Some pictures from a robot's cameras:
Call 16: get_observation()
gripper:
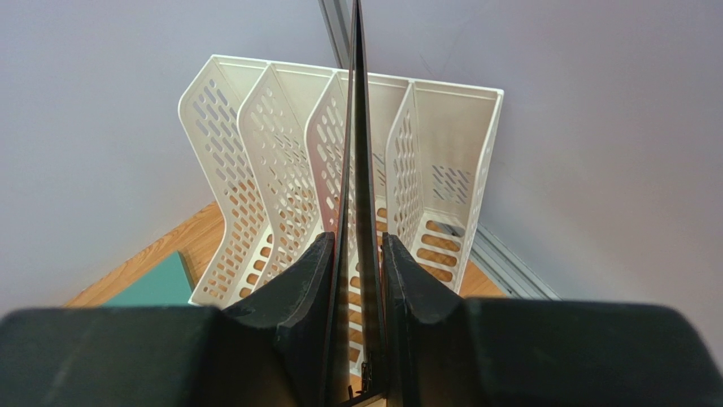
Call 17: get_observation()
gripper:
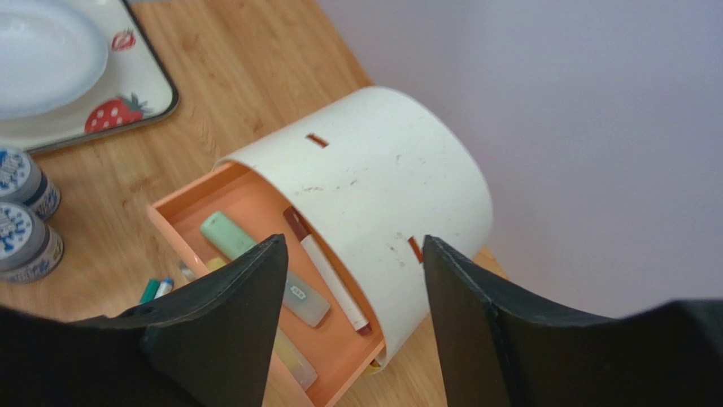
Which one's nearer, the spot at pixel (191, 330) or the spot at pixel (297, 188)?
the spot at pixel (191, 330)
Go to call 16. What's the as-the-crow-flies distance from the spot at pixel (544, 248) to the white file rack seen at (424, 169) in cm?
roughly 18.3 centimeters
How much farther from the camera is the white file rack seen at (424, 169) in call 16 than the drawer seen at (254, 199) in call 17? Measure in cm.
15.2 centimeters
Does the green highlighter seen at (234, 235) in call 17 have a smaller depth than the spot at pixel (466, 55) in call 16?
yes
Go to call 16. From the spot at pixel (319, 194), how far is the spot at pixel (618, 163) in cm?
roughly 27.3 centimeters
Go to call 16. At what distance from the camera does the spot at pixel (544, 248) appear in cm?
roughly 46.0 centimeters
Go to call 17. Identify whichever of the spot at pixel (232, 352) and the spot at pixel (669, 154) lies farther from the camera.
the spot at pixel (669, 154)
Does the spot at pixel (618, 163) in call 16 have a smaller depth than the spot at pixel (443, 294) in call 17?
no
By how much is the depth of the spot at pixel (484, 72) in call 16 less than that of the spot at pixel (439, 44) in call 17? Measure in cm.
16.8 centimeters
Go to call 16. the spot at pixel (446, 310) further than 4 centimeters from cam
yes
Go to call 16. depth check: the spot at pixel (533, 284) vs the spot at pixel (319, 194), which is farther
the spot at pixel (533, 284)
